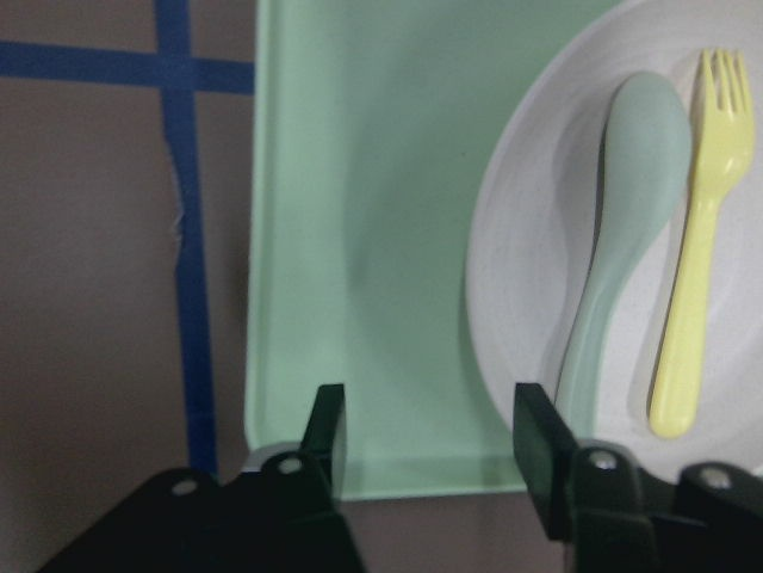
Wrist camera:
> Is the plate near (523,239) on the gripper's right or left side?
Right.
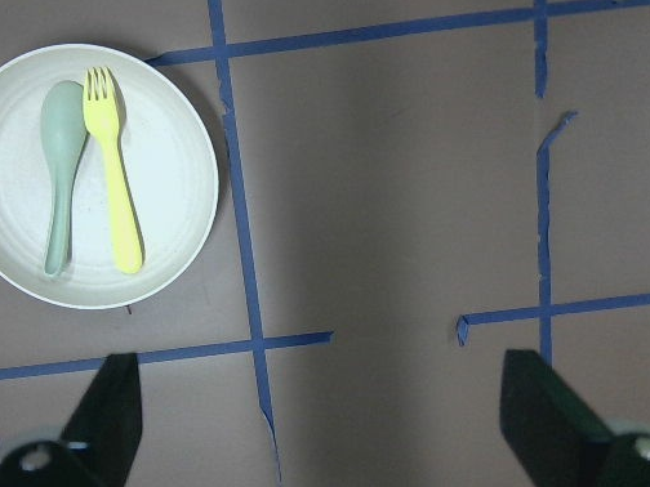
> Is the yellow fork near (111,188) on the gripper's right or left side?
Left.
